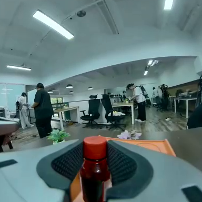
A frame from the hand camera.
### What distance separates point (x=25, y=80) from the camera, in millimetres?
3535 millimetres

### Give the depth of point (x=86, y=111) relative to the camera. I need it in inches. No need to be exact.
121 inches

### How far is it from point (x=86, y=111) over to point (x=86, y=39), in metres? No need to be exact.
3.06 metres

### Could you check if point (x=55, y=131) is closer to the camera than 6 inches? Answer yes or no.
no

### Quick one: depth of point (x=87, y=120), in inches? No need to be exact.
95 inches

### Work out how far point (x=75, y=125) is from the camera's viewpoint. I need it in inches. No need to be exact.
115 inches

